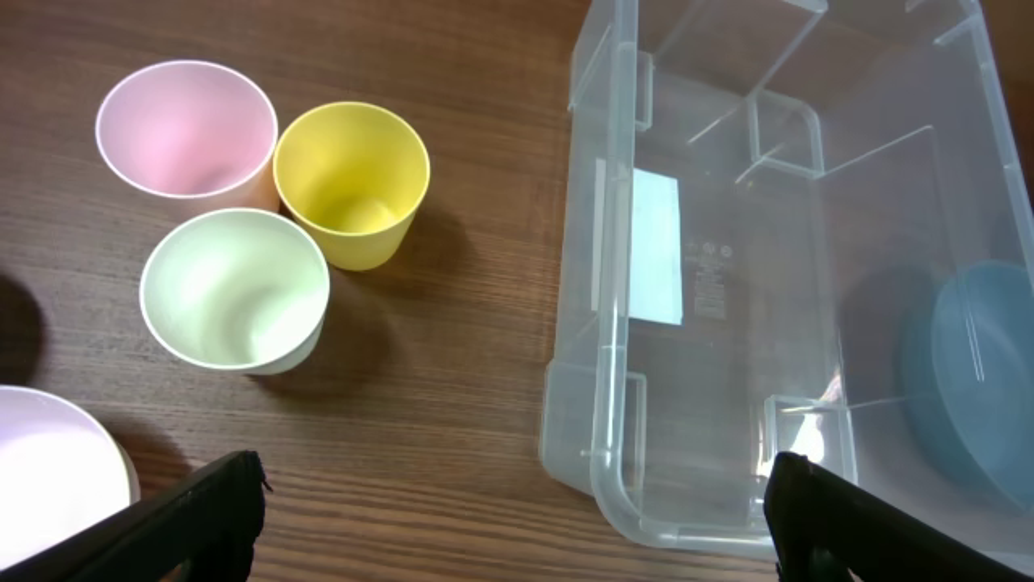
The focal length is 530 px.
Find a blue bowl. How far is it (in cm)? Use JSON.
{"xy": [966, 362], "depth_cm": 32.6}
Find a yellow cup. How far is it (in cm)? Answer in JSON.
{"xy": [349, 159], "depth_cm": 31.2}
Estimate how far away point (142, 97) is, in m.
0.259
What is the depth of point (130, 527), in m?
0.066
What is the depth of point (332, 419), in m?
0.304
